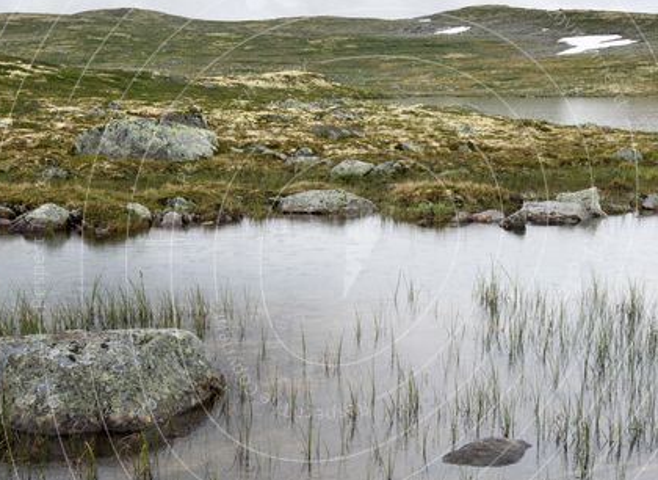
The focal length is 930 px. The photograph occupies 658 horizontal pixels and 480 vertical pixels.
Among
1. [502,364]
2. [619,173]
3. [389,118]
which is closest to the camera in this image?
[502,364]

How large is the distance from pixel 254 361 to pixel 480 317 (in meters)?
5.13

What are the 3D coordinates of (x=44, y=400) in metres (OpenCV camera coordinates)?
(-3.61, 2.05, 11.89)

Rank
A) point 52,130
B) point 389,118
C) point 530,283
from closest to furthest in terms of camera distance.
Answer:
point 530,283 → point 52,130 → point 389,118

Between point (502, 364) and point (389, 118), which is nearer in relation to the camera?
point (502, 364)

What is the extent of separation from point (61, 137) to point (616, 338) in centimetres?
4110

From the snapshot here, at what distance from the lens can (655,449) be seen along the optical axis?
11.1 meters

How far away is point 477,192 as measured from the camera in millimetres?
35821

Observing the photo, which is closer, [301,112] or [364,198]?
[364,198]

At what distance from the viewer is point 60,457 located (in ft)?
36.5

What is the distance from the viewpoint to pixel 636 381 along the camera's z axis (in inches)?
542

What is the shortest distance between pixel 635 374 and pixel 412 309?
5721 mm

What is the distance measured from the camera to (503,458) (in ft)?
36.1

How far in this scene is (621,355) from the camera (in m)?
15.1

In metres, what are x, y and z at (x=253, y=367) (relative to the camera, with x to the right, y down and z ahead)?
(-1.22, 2.06, 14.95)

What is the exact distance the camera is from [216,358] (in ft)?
50.6

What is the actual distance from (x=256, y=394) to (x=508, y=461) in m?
4.15

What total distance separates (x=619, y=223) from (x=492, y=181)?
8942 millimetres

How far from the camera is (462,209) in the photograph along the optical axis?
33331 millimetres

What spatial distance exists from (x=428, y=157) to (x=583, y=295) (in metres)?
28.0

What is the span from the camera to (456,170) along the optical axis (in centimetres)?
4247

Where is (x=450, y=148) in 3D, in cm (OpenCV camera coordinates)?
(651, -489, 5010)

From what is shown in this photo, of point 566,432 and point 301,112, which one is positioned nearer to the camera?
point 566,432
